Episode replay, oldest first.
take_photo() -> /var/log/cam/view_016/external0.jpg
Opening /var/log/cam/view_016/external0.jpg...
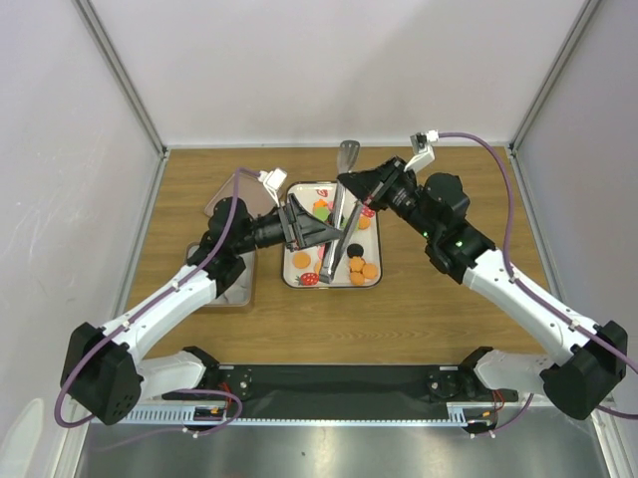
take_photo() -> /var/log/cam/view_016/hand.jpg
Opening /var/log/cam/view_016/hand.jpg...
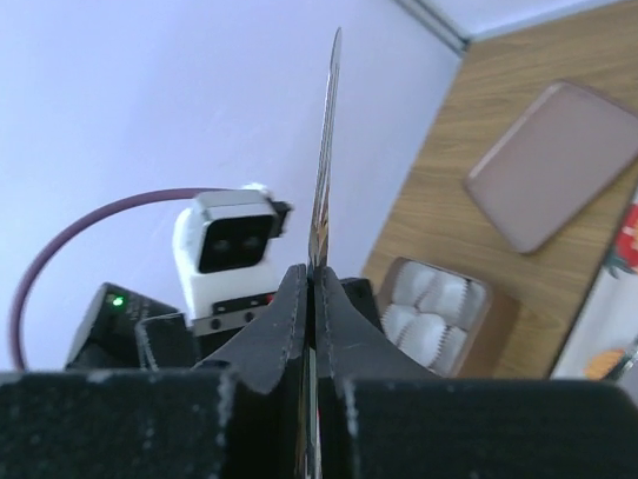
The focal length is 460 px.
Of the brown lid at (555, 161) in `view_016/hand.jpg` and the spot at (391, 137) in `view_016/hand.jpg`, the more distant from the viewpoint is the spot at (391, 137) in `view_016/hand.jpg`.
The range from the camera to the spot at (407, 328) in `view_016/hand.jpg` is sixty-four centimetres.
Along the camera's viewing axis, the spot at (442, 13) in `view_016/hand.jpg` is eighty-nine centimetres out.
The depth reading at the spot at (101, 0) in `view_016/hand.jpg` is sixty-six centimetres.
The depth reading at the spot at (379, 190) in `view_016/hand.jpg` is eighty-seven centimetres.
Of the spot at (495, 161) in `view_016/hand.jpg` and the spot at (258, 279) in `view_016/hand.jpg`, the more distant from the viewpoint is the spot at (495, 161) in `view_016/hand.jpg`.
